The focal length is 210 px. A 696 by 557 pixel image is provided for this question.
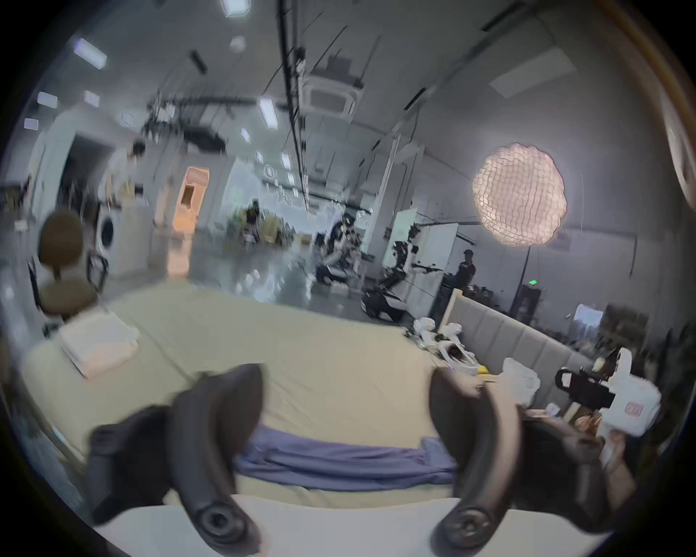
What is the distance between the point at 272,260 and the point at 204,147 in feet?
15.900

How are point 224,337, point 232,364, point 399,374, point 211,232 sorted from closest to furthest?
point 232,364 < point 224,337 < point 399,374 < point 211,232

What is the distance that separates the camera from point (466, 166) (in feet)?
19.246

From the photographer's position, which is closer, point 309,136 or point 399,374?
point 399,374

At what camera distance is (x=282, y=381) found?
565 mm

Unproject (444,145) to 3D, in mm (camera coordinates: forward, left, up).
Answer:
(5249, -3086, 4308)

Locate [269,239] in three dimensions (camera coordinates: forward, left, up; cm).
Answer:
(664.9, 272.0, 135.4)

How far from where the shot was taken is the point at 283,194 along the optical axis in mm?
7011

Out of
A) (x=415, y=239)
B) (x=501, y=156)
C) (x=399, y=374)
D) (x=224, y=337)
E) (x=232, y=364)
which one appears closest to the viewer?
(x=232, y=364)

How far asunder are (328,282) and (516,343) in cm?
367.3

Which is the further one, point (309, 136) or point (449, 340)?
point (309, 136)

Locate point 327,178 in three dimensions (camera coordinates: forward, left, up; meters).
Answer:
(7.512, 0.856, 3.979)

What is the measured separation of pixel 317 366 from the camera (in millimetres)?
709

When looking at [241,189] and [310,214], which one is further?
[310,214]

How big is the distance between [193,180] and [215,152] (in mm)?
1227

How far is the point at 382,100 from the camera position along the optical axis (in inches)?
164.33

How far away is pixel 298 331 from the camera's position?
0.936m

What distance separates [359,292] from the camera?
14.235ft

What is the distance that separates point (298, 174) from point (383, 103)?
396.7 centimetres

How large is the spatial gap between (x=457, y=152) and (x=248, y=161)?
7.232 metres

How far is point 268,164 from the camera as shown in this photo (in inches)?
251.68

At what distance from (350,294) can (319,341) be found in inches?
121.74

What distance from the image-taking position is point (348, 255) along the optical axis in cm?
457.9
